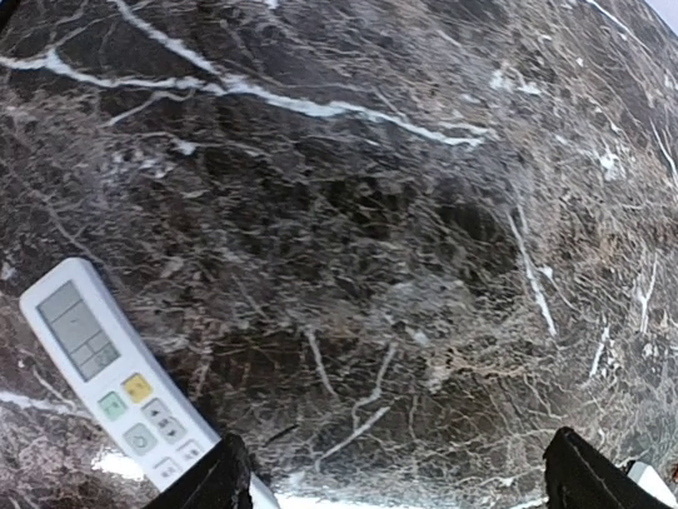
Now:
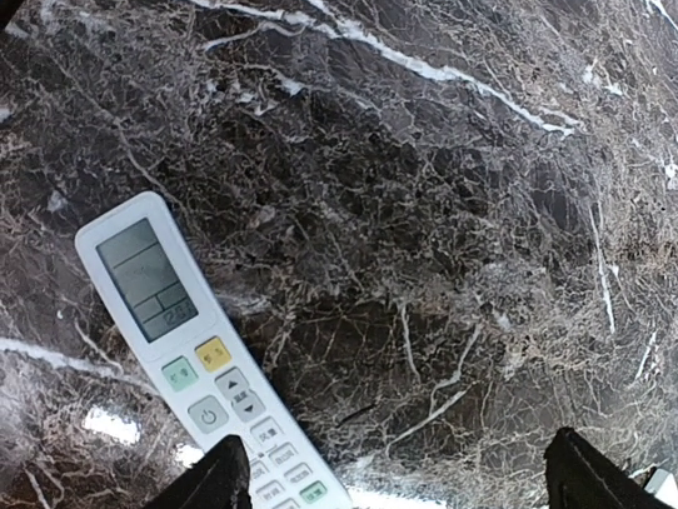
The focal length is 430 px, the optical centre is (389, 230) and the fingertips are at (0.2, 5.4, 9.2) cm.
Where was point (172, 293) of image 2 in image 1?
[98, 339]
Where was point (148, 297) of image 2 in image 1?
[80, 344]
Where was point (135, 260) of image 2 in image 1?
[67, 315]
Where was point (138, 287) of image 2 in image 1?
[72, 336]
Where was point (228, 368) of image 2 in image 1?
[150, 399]
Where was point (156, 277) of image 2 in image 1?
[85, 327]
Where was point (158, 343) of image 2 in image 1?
[92, 382]
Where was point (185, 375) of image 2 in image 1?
[116, 407]
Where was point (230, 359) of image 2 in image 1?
[151, 391]
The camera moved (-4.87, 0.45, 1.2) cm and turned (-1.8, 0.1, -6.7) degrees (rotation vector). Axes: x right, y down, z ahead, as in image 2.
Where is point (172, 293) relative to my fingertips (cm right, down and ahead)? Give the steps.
Same point in image 1: (98, 339)
Lens distortion: too large to triangulate
Depth by eye ≈ 13.0 cm
Right of the camera ≈ -7.3 cm
Down from the camera ≈ 2.1 cm
Offset = (right, down, depth) - fingertips = (-7.3, 2.1, 13.0) - (0.2, 5.4, 9.2) = (-7.5, -3.3, 3.8) cm
Between the fingers? no
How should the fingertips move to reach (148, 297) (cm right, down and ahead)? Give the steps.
Same point in image 1: (80, 344)
Lens distortion: too large to triangulate
Depth by eye ≈ 12.6 cm
Right of the camera ≈ -8.0 cm
Down from the camera ≈ 2.2 cm
Offset = (right, down, depth) - fingertips = (-8.0, 2.2, 12.6) - (0.2, 5.4, 9.2) = (-8.2, -3.2, 3.4) cm
Between the fingers? no
